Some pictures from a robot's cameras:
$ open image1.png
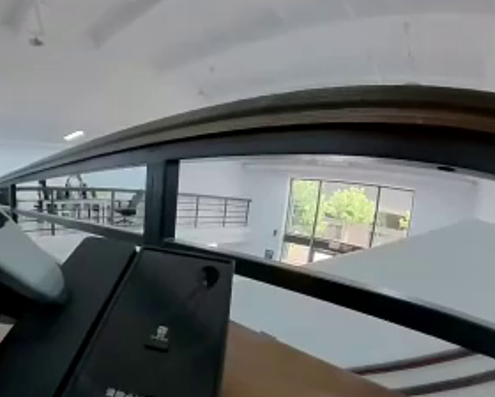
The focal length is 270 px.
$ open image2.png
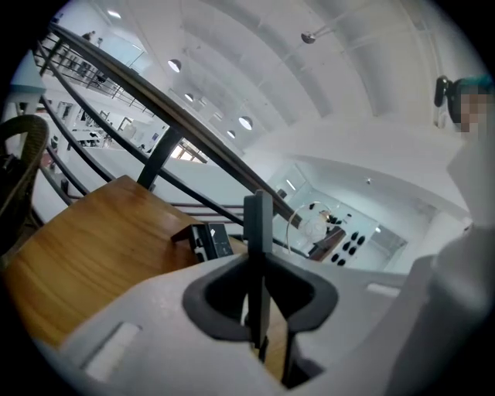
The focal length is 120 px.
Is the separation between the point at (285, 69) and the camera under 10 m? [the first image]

yes

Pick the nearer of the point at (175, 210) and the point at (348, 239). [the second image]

point at (175, 210)

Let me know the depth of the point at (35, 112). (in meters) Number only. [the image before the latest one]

3.69

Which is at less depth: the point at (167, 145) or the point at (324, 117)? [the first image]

point at (324, 117)

